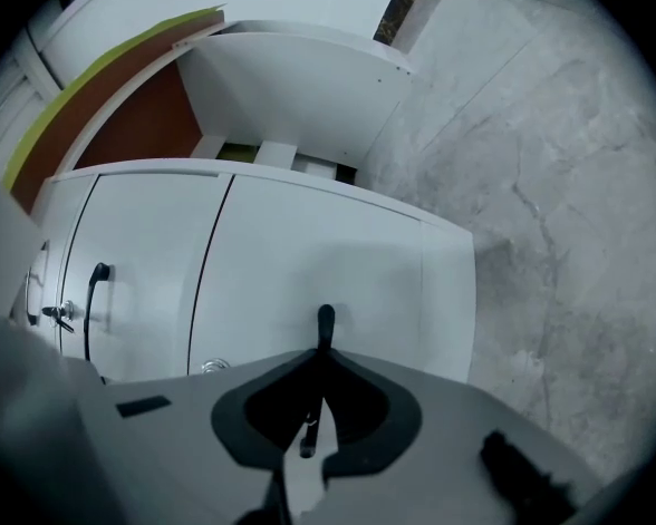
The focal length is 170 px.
What distance is there between the spot at (328, 230) and the drawer @ (296, 283)?
4.8 cm
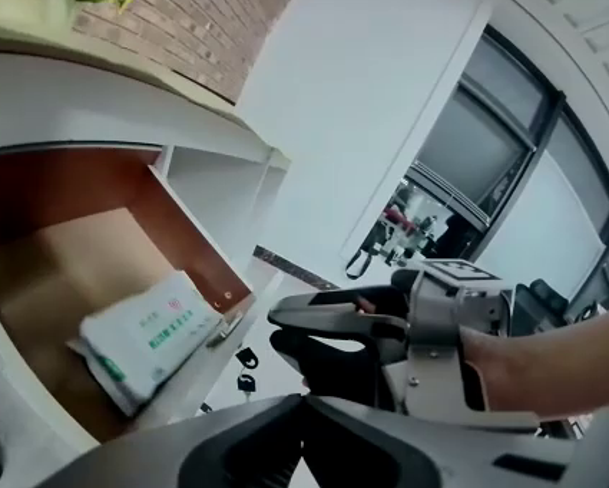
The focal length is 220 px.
What distance is there between the packet @ (149, 335) and the spot at (195, 112)?
36.8 cm
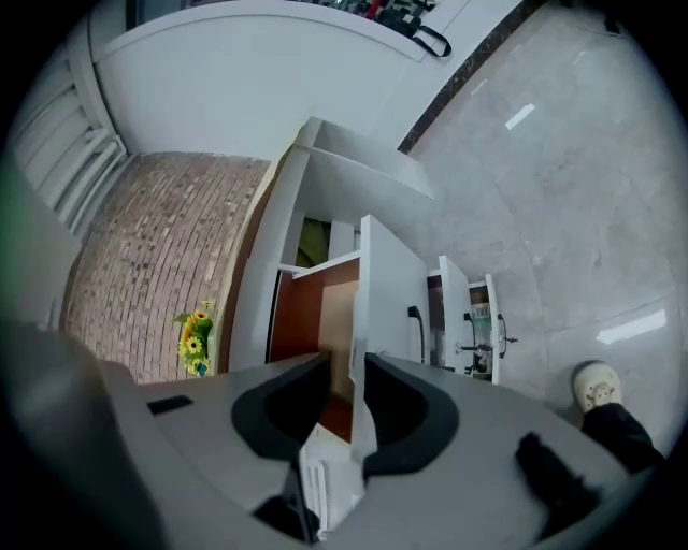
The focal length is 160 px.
What distance is there between the spot at (276, 322) and the spot at (258, 178)?
120.2 cm
